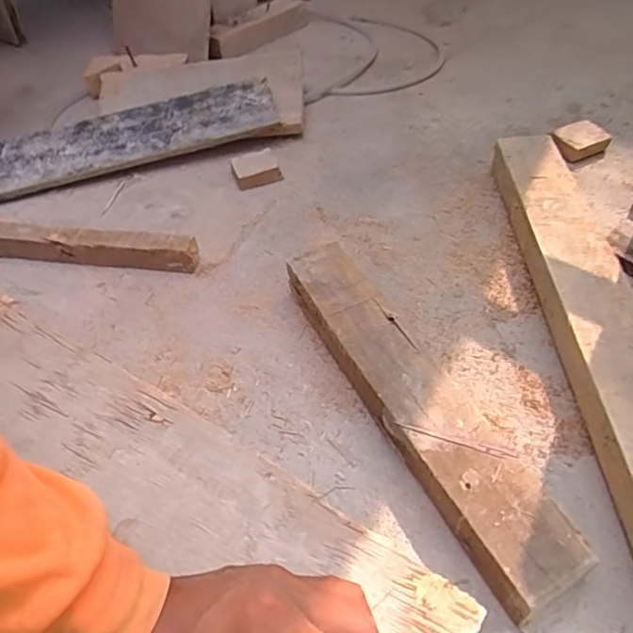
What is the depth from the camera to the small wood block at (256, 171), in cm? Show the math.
Edges: (233, 175), (278, 163)
Real size parallel to the image plane ~ 5.4 cm
Size in pixels = sqrt((278 - 233)**2 + (175 - 163)**2) = 47 px
Focal length ~ 540 px
Depth = focal length * real size / size in pixels = 540 * 5.4 / 47 = 62.0 cm
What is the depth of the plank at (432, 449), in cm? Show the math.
Edges: (317, 248), (559, 597)
Real size parallel to the image plane ~ 31.5 cm
Size in pixels = sqrt((559 - 317)**2 + (597 - 248)**2) = 425 px
Depth = focal length * real size / size in pixels = 540 * 31.5 / 425 = 40.0 cm
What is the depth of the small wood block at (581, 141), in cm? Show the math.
Edges: (561, 153), (610, 133)
Real size parallel to the image plane ~ 6.0 cm
Size in pixels = sqrt((610 - 561)**2 + (153 - 133)**2) = 53 px
Depth = focal length * real size / size in pixels = 540 * 6.0 / 53 = 61.1 cm
